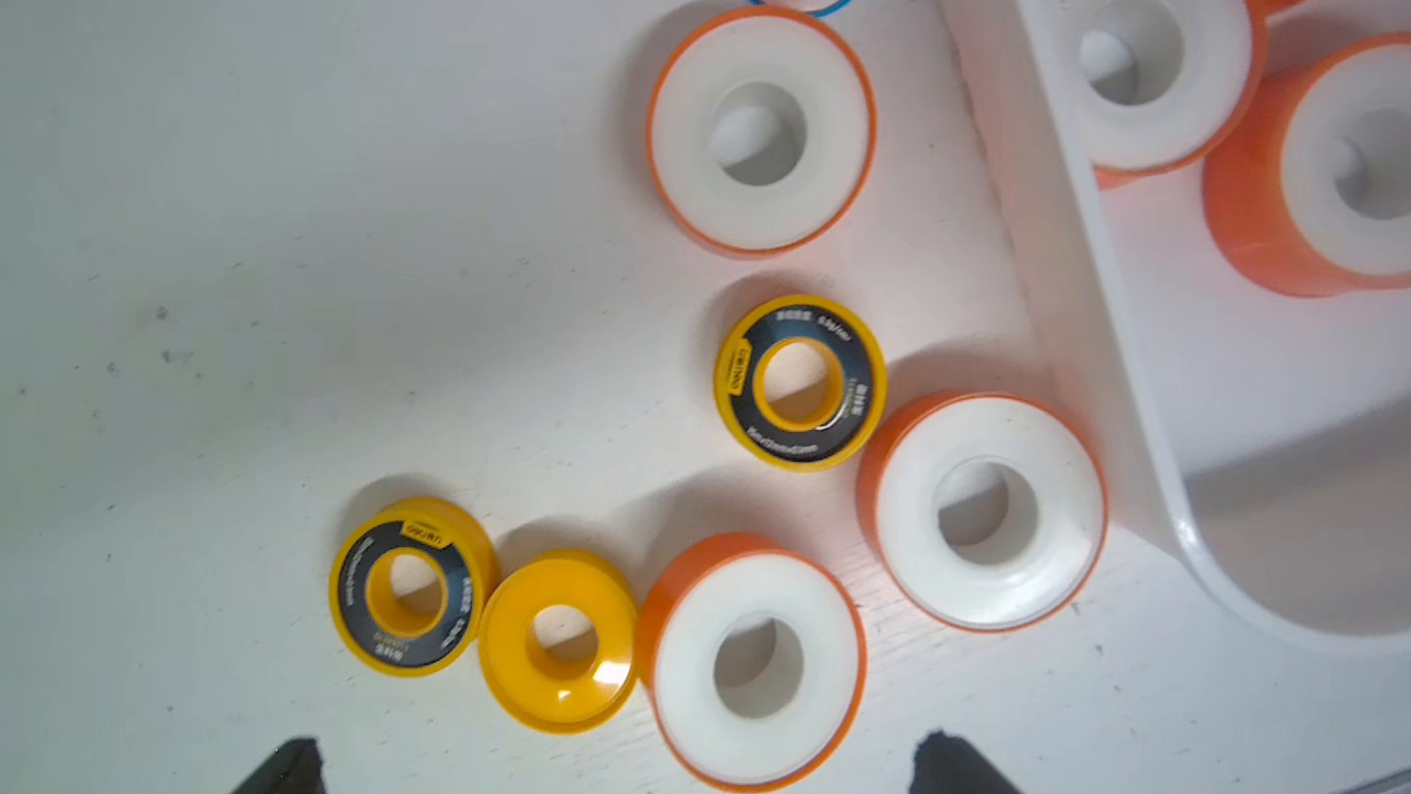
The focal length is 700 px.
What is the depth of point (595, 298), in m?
0.247
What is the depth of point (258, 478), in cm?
25.6
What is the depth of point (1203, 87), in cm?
20.6
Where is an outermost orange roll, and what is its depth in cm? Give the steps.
Pixel: (1367, 171)
Edge pixels: (1321, 61), (1404, 287)
Span in the image = √((1404 − 1321)² + (287 − 61)²) = 241 px
True span ≈ 6.7 cm
Depth = focal length × true span / span in the image = 700 × 6.7 / 241 = 19.5 cm
